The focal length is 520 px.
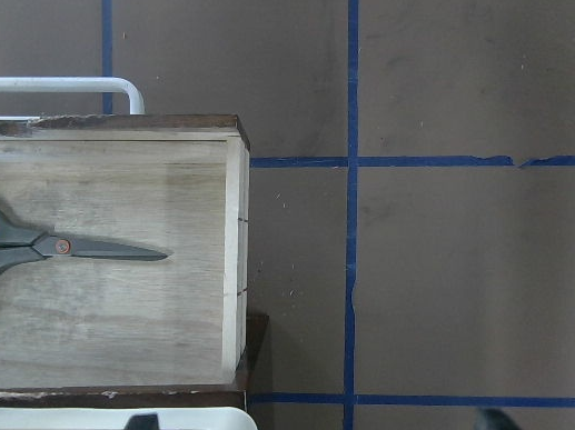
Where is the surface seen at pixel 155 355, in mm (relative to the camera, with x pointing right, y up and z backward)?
(-102, -108, -392)

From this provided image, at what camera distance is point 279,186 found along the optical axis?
1.690 feet

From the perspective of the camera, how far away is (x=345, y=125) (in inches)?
20.16

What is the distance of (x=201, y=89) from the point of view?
516 mm

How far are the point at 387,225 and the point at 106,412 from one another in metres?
0.32

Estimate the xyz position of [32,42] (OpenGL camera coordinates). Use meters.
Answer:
(-0.256, 0.174, -0.520)

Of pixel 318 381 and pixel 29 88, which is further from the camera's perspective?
pixel 318 381

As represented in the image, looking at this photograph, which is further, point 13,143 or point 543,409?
point 543,409

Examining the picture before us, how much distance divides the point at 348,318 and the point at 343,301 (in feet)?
0.06

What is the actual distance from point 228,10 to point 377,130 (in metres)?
0.19

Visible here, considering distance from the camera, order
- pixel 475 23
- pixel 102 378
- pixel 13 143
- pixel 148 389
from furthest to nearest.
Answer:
pixel 475 23 > pixel 102 378 > pixel 13 143 > pixel 148 389

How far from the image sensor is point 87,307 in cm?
39.6

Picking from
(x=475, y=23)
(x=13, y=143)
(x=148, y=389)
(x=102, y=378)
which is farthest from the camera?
(x=475, y=23)

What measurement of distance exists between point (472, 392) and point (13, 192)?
46.0 centimetres

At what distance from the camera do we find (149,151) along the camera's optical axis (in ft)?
1.22

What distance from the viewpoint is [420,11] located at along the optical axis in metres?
0.51

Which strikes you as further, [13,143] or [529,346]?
[529,346]

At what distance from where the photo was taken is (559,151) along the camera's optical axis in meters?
0.51

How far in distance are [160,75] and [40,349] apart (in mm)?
281

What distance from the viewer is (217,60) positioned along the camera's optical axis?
51.4 cm

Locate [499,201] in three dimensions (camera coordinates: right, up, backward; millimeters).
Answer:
(207, 13, -509)

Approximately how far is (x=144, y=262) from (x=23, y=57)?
0.28 m

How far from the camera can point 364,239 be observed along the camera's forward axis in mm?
514
